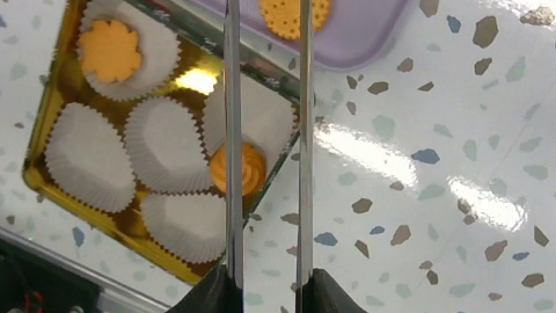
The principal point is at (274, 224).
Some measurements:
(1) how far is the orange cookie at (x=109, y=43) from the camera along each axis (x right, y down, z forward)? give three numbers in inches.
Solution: (-4.6, -5.1, 12.7)
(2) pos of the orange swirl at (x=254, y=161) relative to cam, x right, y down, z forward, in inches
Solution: (-0.6, -1.8, 13.1)
